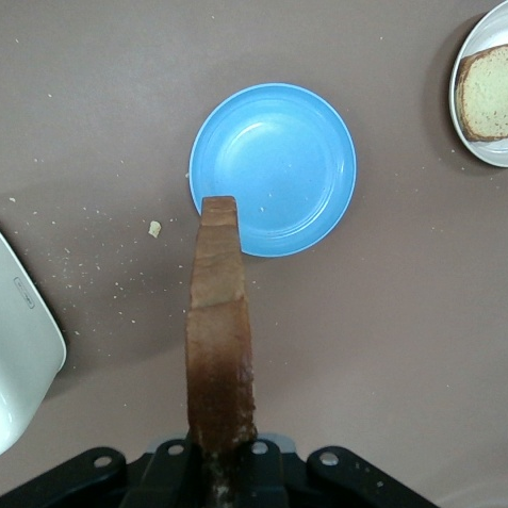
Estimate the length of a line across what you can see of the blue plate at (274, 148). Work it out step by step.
Real span ≈ 19.8 cm
Edge pixels: (212, 112), (336, 222)
Span in pixels = √((336 - 212)² + (222 - 112)²) = 166 px
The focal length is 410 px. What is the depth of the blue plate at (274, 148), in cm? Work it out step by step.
Distance from the camera = focal length × real span / span in pixels = 410 × 19.8 / 166 = 48.9 cm
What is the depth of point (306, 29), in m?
0.462
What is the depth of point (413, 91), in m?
0.503
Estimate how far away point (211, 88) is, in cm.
46.2
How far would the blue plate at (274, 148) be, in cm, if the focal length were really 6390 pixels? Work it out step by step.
Distance from the camera = focal length × real span / span in pixels = 6390 × 19.8 / 166 = 762.2 cm
